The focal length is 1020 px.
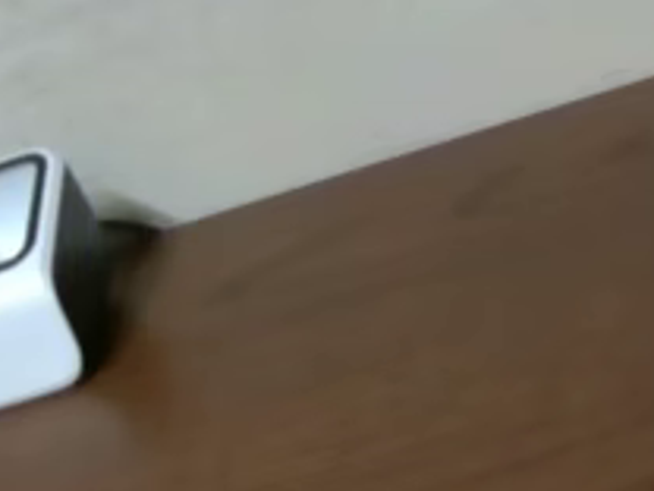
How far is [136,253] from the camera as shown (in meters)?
0.617

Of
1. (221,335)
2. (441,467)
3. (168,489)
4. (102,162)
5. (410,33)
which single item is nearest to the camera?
(441,467)

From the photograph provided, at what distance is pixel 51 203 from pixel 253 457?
185mm

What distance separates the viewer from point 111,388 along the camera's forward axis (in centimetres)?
49.4

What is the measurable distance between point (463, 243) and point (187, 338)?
14.3 cm

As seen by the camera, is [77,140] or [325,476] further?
[77,140]

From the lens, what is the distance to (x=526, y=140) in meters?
0.550

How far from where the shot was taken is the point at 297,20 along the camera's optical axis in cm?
56.1

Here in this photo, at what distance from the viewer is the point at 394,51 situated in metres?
0.564

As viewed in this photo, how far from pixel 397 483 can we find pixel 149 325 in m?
0.213

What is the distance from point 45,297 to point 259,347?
0.325ft

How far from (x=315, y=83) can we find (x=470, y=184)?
10.8 centimetres

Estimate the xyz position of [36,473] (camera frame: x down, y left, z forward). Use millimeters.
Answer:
(100, 125, 458)

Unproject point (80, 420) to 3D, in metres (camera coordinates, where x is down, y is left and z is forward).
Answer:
(0.080, 0.112, 0.482)

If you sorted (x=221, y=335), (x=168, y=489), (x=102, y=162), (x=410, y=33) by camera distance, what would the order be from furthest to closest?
(x=102, y=162), (x=410, y=33), (x=221, y=335), (x=168, y=489)

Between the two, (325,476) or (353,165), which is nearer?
(325,476)

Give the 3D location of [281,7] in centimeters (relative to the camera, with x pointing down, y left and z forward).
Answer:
(-12.7, 2.3, 55.8)

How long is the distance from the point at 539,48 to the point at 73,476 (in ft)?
1.062

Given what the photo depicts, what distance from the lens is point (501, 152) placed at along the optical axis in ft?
1.808

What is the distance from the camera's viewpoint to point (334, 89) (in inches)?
22.74

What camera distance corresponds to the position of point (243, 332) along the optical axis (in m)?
0.493

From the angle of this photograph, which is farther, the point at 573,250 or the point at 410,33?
the point at 410,33

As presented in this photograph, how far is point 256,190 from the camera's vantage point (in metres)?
0.611
